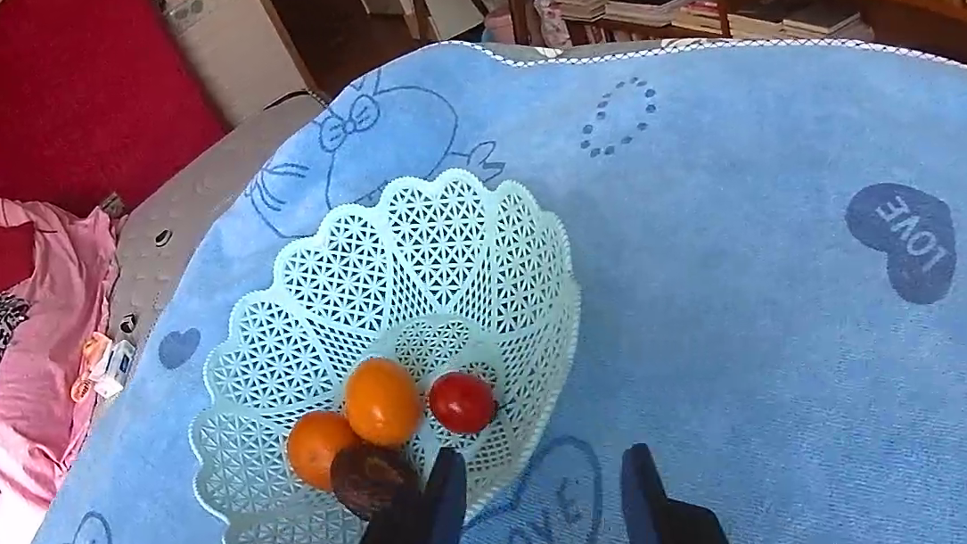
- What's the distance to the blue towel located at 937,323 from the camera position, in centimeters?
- Maybe 20 cm.
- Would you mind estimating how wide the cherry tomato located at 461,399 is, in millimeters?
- The cherry tomato located at 461,399: about 31 mm.
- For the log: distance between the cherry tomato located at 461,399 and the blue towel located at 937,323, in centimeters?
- Around 22 cm.
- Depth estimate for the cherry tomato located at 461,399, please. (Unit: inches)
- Around 10 in.
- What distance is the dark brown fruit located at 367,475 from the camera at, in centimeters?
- Estimated at 22 cm.
